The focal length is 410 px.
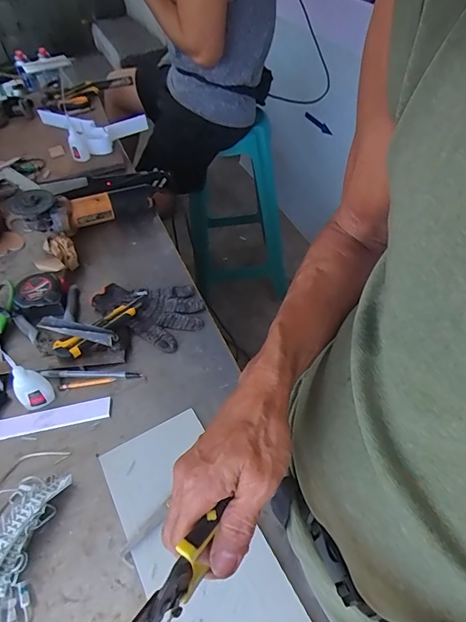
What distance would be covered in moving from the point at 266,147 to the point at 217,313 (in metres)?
0.644

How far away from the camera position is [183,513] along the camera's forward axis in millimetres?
267

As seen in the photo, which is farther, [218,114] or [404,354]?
[218,114]

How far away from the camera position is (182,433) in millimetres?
560

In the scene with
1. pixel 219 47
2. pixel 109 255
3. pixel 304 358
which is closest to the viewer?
pixel 304 358

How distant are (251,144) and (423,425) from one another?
4.043 ft

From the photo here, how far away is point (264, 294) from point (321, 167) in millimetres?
643

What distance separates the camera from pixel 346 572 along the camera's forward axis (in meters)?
0.302

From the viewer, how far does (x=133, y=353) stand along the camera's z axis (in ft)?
2.157

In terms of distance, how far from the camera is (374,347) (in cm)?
31.3

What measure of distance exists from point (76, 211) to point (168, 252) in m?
0.216

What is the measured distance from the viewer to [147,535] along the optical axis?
0.477 metres

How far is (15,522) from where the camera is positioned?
1.554 feet

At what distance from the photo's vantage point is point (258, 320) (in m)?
1.730

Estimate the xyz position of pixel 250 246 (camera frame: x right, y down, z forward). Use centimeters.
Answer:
(8.4, -31.7, 202.5)

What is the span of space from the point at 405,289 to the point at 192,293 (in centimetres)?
51.2

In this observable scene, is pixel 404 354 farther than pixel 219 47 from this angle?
No

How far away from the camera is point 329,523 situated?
30.4 centimetres

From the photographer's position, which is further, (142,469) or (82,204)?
(82,204)

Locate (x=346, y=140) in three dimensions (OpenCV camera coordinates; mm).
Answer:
(522, -784, 1907)

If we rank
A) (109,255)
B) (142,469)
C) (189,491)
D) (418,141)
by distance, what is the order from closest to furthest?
1. (418,141)
2. (189,491)
3. (142,469)
4. (109,255)

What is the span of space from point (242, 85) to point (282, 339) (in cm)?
104.3

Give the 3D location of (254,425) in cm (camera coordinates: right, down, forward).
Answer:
(1.5, 7.8, 28.1)
